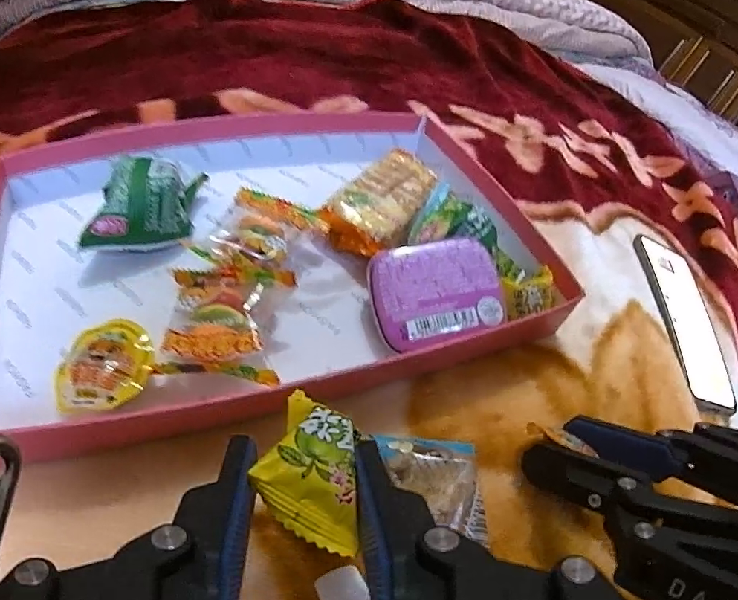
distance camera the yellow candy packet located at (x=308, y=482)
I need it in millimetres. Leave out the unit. 100
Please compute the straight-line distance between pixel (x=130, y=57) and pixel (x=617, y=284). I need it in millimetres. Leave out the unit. 507
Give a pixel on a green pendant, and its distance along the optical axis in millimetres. not found
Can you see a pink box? yes
